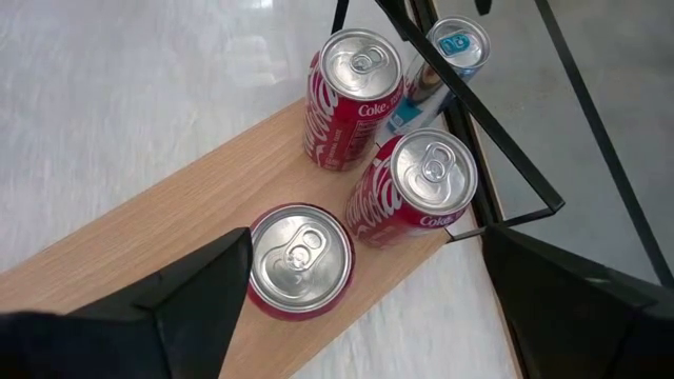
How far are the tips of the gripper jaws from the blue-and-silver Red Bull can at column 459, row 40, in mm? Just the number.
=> 241
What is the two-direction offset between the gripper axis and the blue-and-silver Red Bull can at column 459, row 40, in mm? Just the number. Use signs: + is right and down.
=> [93, -73]
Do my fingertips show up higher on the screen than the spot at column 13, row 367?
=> yes
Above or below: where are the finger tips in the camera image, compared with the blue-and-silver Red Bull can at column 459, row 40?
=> below
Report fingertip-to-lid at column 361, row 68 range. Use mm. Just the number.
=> 142
